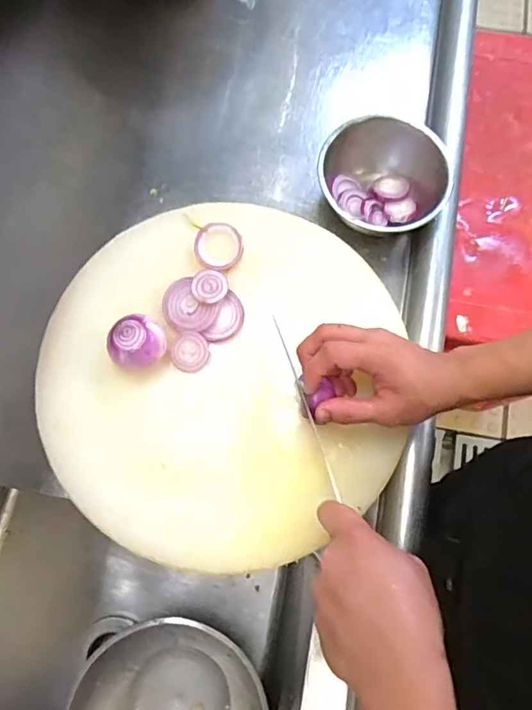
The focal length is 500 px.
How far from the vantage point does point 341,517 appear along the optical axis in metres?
0.38

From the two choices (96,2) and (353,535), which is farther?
(96,2)

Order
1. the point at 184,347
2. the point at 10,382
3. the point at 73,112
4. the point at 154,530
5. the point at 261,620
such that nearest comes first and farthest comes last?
1. the point at 154,530
2. the point at 184,347
3. the point at 10,382
4. the point at 73,112
5. the point at 261,620

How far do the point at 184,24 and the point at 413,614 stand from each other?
0.76 meters

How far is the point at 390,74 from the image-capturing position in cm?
65.8

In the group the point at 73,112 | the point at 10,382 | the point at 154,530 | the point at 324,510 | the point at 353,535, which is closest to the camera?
the point at 353,535

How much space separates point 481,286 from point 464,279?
0.03 metres

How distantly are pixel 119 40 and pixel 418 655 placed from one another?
2.570ft

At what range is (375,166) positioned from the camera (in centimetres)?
61.4

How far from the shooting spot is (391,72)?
2.164 ft

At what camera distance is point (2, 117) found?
0.61 m

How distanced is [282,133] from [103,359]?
38.7 cm

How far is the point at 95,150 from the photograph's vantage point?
0.64 meters

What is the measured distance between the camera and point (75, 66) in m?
0.67

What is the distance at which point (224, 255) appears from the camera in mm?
509

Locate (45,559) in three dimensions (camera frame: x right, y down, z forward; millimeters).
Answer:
(-367, 340, 826)

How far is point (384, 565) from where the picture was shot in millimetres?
337

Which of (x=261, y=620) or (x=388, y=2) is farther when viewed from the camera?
(x=261, y=620)

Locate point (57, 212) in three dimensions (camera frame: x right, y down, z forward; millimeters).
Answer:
(-257, -175, 610)

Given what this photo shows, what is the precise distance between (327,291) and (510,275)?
510mm

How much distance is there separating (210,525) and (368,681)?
0.19 m

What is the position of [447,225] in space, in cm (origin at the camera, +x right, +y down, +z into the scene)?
(20.6, -14.7, 56.3)

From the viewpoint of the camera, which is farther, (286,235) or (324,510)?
(286,235)
